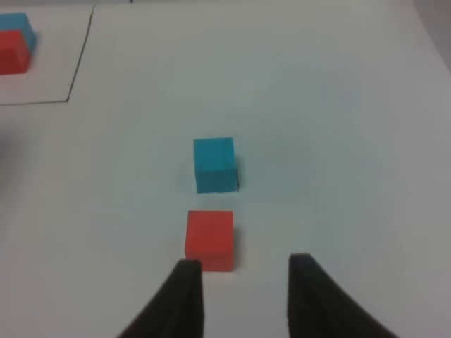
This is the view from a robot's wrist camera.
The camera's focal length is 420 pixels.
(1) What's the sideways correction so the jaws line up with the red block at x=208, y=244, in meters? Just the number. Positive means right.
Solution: -0.017
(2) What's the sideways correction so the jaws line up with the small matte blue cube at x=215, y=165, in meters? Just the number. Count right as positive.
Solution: -0.012
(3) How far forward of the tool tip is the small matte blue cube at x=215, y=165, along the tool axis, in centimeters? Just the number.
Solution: 28.6
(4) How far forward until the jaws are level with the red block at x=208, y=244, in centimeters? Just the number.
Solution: 21.3
